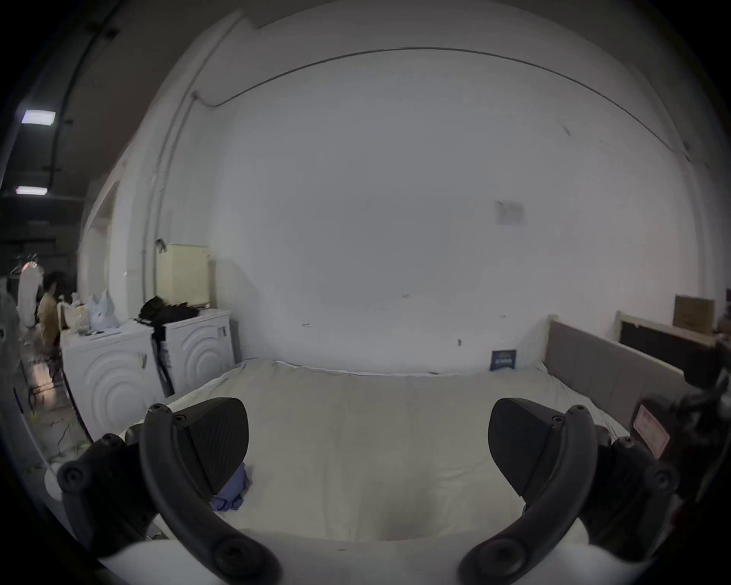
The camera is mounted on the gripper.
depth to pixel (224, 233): 152 cm
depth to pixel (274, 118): 133 cm
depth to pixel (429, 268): 122 cm
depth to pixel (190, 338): 102 cm
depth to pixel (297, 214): 136 cm
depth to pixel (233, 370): 111 cm
